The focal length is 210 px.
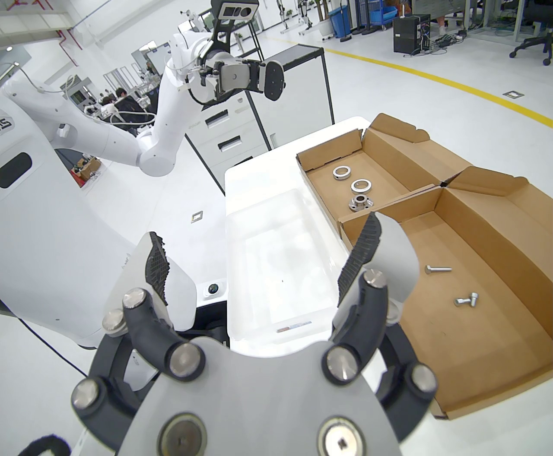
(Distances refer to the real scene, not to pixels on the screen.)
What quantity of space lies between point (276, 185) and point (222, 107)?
538mm

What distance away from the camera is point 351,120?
2.651 feet

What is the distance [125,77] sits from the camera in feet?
17.165

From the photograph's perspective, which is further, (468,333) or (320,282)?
(320,282)

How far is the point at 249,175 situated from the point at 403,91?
247.2 cm

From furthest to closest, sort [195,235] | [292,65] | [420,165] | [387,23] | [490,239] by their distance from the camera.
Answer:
[387,23], [195,235], [292,65], [420,165], [490,239]

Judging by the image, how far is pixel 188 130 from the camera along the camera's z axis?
1025 millimetres

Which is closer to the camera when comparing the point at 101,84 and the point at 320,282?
the point at 320,282

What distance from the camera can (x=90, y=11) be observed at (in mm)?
4367

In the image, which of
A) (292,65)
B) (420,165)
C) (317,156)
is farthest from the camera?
(292,65)

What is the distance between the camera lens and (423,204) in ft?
1.386

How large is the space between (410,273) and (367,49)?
16.153 ft

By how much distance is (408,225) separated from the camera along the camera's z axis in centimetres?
43.5

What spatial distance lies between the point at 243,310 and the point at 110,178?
4.882m

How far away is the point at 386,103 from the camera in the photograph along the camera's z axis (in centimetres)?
217.5

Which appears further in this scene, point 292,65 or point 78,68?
point 78,68

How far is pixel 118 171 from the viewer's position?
13.665 feet

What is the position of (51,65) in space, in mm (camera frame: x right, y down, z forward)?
(-5220, -3761, 4537)

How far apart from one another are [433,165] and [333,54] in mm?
4650

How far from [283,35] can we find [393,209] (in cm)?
608.3

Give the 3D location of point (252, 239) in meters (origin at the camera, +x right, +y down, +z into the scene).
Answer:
(-0.044, 0.054, 0.581)

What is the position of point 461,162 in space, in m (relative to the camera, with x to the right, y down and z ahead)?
(0.565, -0.166, 0.560)

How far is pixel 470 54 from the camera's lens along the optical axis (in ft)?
7.256
